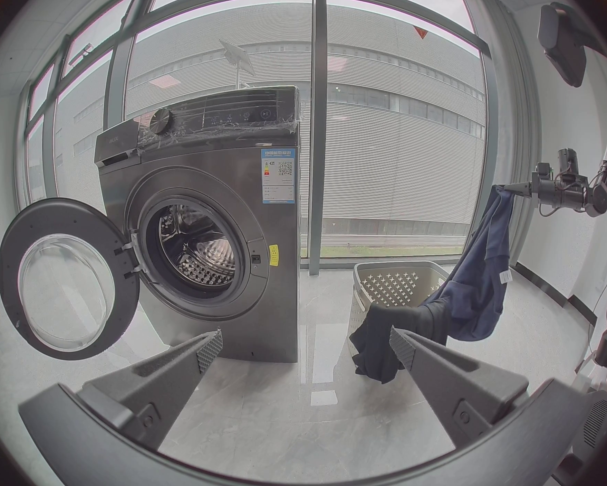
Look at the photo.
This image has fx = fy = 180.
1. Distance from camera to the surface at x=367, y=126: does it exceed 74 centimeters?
yes
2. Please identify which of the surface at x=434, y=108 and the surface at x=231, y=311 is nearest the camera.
the surface at x=231, y=311
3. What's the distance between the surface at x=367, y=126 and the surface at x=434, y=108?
54.0 centimeters
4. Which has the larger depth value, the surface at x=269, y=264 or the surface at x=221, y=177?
the surface at x=269, y=264
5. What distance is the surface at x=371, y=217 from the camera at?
119.7 centimeters
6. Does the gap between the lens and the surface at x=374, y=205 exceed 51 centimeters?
yes
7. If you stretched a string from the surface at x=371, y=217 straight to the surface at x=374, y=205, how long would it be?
8.6 centimeters
